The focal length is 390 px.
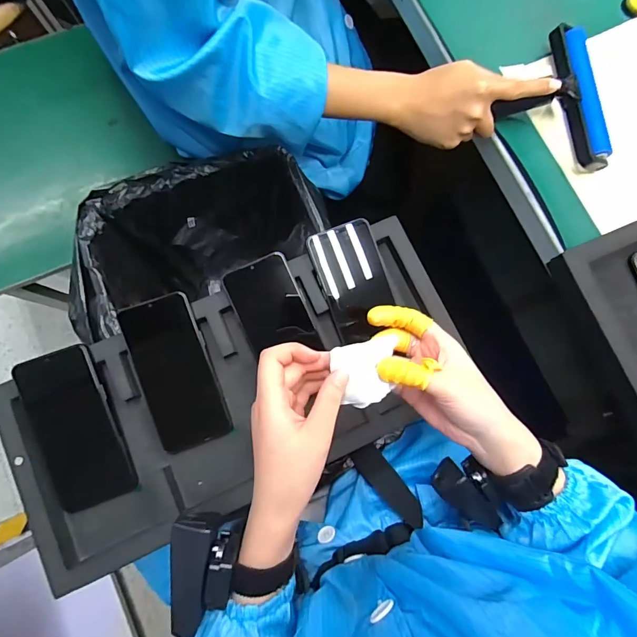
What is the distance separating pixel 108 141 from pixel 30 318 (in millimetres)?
704

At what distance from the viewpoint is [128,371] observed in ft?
1.421

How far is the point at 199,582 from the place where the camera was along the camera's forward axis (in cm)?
27.1

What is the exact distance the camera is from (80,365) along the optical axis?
421 millimetres

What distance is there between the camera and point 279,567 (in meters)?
0.295

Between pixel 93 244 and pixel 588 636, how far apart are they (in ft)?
1.984

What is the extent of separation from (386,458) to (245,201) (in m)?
0.455

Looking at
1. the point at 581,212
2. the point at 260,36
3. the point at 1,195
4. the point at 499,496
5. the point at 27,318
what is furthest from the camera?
the point at 27,318

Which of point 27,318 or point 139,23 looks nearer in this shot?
point 139,23

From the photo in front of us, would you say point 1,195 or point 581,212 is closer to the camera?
point 581,212

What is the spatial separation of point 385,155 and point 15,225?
2.343 ft

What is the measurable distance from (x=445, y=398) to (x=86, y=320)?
0.457 meters

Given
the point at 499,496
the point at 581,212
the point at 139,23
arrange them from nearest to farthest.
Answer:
the point at 139,23 < the point at 499,496 < the point at 581,212

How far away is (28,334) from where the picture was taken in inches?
43.50

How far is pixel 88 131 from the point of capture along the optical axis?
64.6 cm

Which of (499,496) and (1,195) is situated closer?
(499,496)

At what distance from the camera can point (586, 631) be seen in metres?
0.209

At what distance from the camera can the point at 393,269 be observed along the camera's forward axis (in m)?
0.473

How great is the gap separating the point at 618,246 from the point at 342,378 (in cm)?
31.8

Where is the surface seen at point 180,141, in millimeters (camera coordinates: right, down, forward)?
(-203, -264, 584)

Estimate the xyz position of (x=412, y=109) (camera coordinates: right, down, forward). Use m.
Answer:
(0.101, -0.222, 0.406)

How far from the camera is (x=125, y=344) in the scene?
17.12 inches

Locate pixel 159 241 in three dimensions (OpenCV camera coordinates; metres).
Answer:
(-0.242, -0.118, 0.607)
